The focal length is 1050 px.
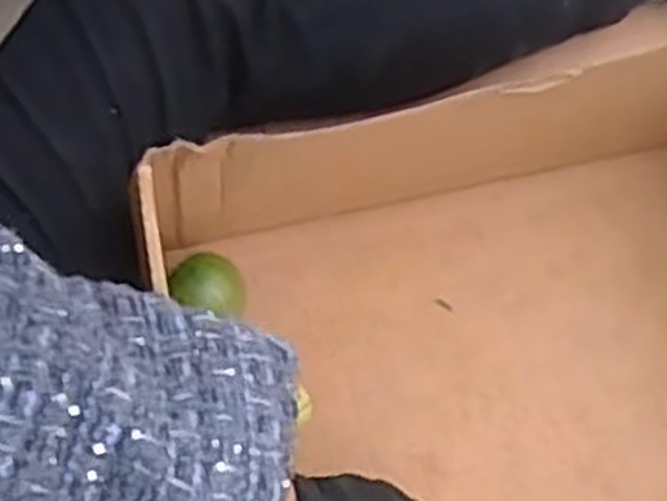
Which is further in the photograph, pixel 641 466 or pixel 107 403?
pixel 641 466

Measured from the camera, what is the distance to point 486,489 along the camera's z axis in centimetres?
53.0

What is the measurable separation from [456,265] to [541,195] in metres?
0.07

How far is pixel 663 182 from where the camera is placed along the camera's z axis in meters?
0.61

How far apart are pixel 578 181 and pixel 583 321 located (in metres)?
0.08

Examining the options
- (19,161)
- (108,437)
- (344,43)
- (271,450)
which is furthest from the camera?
(344,43)

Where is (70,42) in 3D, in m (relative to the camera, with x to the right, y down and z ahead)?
(-0.130, -0.103, 0.501)

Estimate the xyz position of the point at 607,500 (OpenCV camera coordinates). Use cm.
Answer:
(13.0, 12.0, 53.5)

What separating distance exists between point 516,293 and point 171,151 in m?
0.21

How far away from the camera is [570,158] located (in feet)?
1.95

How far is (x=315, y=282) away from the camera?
0.56 metres

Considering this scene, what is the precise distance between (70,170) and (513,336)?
24.4 cm

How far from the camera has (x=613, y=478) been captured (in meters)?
0.54

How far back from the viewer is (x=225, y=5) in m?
0.54

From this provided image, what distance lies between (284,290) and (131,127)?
12.1cm

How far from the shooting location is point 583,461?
539 millimetres

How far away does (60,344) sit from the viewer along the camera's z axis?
13.63 inches

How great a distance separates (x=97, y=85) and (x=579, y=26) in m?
0.28

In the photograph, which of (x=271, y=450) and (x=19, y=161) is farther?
(x=19, y=161)

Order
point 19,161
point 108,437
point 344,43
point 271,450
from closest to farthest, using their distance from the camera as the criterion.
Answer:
point 108,437 → point 271,450 → point 19,161 → point 344,43

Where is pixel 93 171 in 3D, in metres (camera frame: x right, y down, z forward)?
(-0.114, -0.037, 0.485)

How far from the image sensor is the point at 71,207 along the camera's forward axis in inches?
19.06
